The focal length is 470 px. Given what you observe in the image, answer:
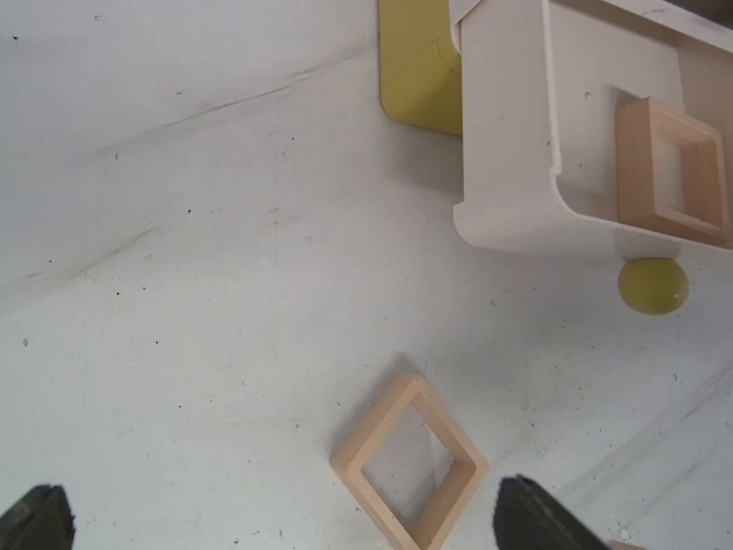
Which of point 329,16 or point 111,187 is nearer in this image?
point 111,187

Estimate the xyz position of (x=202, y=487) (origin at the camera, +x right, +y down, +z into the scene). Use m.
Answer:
(-0.083, 0.100, 0.234)

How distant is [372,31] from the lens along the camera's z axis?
13.18 inches

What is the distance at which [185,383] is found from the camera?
0.771 ft

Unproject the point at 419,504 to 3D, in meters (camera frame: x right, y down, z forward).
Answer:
(0.027, 0.125, 0.303)

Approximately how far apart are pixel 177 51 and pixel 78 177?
0.305 ft

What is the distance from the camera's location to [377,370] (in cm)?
30.0

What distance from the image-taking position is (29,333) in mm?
197

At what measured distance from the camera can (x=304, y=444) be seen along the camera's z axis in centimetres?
26.8

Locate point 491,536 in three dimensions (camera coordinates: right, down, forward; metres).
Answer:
(0.071, 0.149, 0.329)

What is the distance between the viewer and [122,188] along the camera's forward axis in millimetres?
227

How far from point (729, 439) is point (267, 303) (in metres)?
0.424

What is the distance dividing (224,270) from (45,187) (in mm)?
100

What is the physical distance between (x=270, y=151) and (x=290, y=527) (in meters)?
0.196

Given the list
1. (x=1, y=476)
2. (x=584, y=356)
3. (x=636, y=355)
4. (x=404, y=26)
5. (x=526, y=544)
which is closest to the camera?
(x=526, y=544)

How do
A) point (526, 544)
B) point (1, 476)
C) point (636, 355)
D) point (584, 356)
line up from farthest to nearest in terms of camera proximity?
point (636, 355), point (584, 356), point (1, 476), point (526, 544)

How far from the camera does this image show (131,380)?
22.0 centimetres

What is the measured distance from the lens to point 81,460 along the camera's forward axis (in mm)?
204

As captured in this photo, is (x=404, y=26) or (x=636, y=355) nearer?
(x=404, y=26)

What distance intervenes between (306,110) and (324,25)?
0.211 feet

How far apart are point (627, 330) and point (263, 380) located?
0.307 m

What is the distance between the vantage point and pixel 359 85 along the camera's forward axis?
0.322 metres

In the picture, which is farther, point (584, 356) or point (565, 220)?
point (584, 356)
